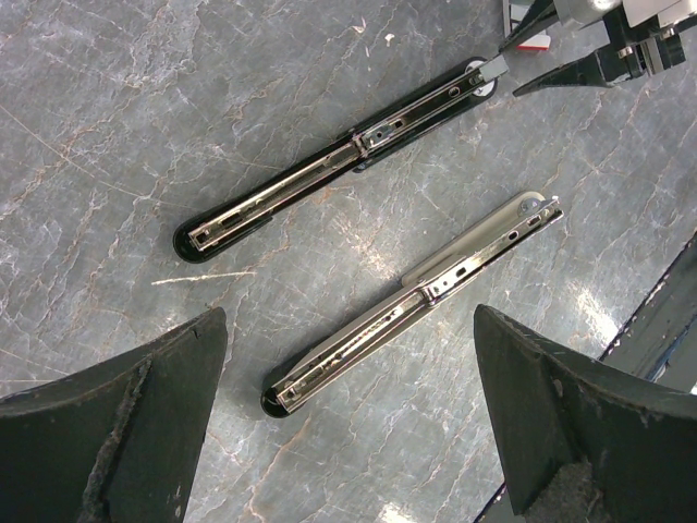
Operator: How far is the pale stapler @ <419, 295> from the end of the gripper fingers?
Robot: About 181 millimetres
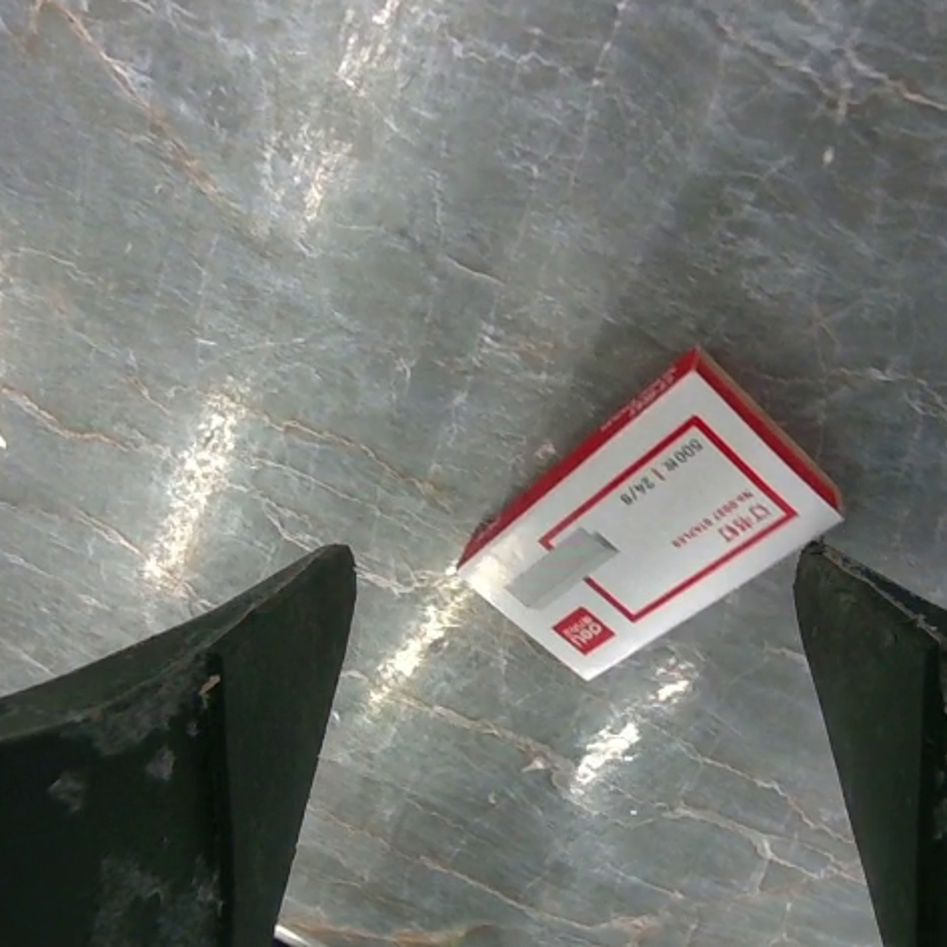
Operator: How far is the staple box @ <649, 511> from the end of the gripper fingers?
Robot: About 18 millimetres
